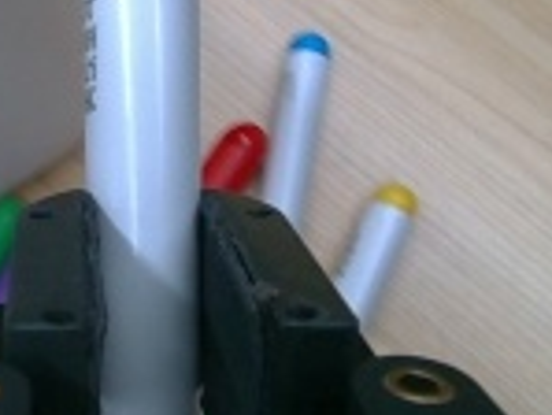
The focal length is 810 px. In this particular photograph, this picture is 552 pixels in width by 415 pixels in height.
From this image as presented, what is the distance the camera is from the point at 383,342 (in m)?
0.268

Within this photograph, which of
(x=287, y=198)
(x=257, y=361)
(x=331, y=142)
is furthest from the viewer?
(x=331, y=142)

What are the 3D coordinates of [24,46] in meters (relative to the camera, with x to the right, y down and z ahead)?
(-0.059, -0.038, 0.182)

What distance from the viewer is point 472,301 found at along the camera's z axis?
0.904 feet

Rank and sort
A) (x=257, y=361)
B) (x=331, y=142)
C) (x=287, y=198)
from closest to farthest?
(x=257, y=361)
(x=287, y=198)
(x=331, y=142)

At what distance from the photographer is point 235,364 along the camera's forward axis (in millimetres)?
82

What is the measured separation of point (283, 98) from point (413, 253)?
0.215ft

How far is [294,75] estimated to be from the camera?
276mm

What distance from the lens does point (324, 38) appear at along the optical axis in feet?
0.925

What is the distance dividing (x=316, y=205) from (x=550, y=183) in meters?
0.075

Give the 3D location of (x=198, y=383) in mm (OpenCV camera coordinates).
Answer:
(-9, 21, 96)

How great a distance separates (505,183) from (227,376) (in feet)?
0.719

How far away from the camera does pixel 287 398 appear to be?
0.076m

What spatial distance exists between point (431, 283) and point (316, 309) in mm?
203

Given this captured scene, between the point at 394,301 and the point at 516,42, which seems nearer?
the point at 394,301

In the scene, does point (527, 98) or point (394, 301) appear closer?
point (394, 301)

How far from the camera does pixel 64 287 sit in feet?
0.248

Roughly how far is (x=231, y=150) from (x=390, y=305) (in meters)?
0.070

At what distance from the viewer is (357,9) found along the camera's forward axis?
302 mm

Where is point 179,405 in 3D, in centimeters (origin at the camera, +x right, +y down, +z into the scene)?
(-1.1, 2.3, 9.4)

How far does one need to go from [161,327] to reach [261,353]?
0.021 m

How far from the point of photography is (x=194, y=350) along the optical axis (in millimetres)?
96
